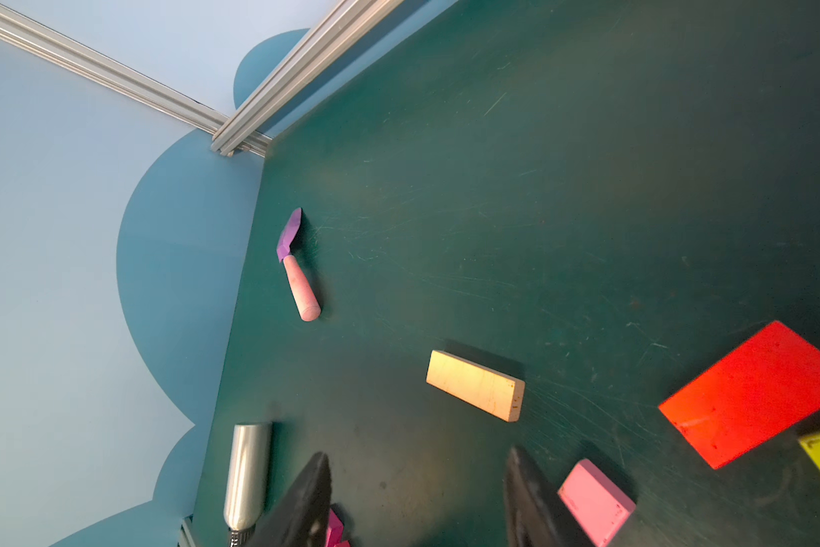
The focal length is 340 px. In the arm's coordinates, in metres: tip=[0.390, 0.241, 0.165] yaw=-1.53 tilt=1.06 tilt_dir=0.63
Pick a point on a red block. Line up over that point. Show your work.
Red block: at (756, 390)
Spot straight below the gripper: (589, 434)
Error right in the picture: about 0.075 m
Error up in the picture: about 0.019 m
Picture right, in the arm's axes = (cos(yaw), sin(yaw)) = (cos(-1.53), sin(-1.53)) = (0.041, -0.999)
Picture up, in the arm's axes = (-sin(yaw), cos(yaw)) = (0.999, 0.041)
Move = error right * picture right + error up * picture up = 0.075 * (0.041, -0.999) + 0.019 * (0.999, 0.041) = (0.022, -0.074) m
New position = tip + move = (0.390, 0.241) + (0.022, -0.074) = (0.412, 0.167) m
Distance to move = sqrt(0.022^2 + (-0.074)^2) = 0.077 m
Lined up before moving (within 0.02 m)? 0.077 >= 0.02, so no
